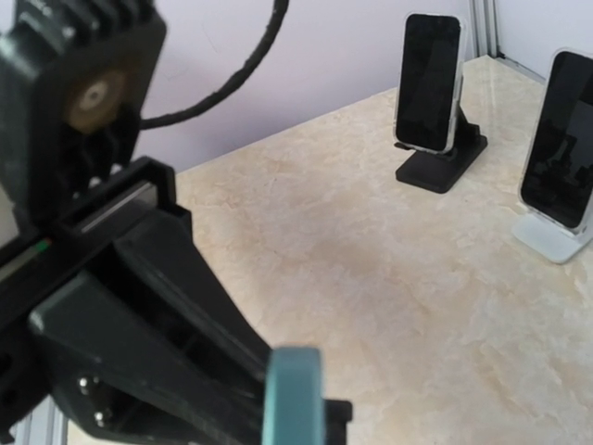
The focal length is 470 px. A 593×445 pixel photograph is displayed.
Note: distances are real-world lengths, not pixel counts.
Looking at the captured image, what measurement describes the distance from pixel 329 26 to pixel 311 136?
0.574 feet

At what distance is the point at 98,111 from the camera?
88 mm

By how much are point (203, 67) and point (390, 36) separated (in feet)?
0.981

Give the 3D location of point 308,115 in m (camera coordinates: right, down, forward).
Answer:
(0.026, -0.177, 0.765)

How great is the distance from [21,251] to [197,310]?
0.054m

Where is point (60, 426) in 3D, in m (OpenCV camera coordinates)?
(-0.227, 0.200, 0.415)

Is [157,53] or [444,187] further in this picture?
[444,187]

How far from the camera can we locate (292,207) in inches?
22.46

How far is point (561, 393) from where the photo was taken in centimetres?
31.4

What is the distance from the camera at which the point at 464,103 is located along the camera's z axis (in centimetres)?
64.0

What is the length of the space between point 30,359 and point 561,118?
1.378 feet

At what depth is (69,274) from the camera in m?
0.117

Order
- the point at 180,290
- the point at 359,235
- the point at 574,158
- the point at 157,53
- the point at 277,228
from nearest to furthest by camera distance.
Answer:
the point at 157,53, the point at 180,290, the point at 574,158, the point at 359,235, the point at 277,228

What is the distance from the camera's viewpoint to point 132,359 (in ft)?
0.352

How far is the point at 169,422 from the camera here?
139mm

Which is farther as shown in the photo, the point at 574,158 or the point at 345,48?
the point at 345,48

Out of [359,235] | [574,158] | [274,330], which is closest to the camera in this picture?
[574,158]

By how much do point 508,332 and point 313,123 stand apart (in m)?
0.443

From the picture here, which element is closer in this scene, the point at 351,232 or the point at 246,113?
the point at 351,232

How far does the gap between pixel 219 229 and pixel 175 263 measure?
0.453m

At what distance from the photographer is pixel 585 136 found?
1.170ft

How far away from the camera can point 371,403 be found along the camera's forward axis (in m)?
0.357

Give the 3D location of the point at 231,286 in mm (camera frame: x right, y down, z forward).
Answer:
(-65, 67, 499)
